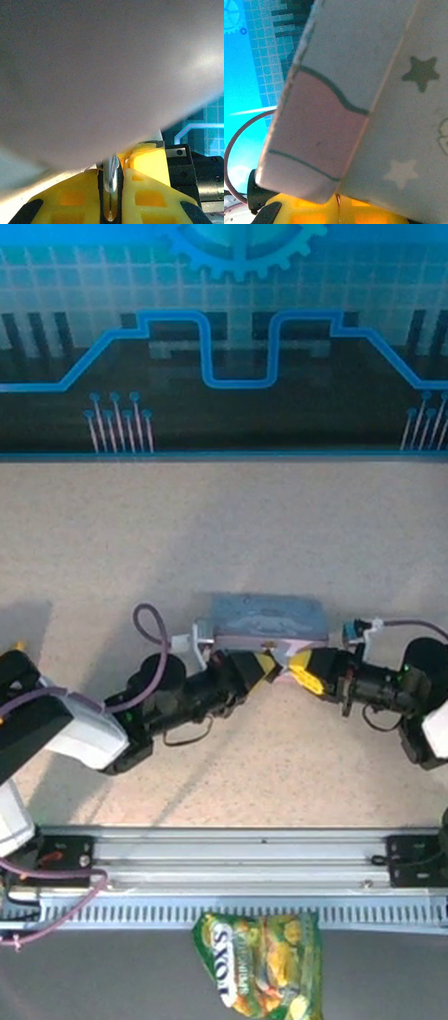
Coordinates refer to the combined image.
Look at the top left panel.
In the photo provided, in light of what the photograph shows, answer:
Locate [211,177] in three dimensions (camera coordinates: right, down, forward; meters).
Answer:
(0.124, 0.082, 0.228)

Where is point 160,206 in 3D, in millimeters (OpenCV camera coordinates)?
(17, 33, 63)

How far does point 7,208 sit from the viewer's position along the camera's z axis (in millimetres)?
160

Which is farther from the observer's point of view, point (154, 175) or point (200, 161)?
point (200, 161)

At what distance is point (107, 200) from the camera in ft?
0.23

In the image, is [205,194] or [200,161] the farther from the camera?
[200,161]

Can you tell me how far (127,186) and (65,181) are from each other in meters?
0.03

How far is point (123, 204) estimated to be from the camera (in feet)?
0.20

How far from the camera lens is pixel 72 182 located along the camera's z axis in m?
0.07

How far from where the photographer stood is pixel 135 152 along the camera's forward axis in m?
0.13

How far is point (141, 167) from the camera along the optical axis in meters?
0.12

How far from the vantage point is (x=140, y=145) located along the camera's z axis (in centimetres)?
15.2

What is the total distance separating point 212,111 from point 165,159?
56.3 cm

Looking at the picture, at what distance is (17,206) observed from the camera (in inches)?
6.71

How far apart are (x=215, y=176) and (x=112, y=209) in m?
0.21

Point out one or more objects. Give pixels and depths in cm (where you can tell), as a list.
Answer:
- tin [99,70]
- padlock [111,183]: 7.1 cm

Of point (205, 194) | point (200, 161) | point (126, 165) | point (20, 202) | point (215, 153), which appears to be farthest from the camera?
point (215, 153)
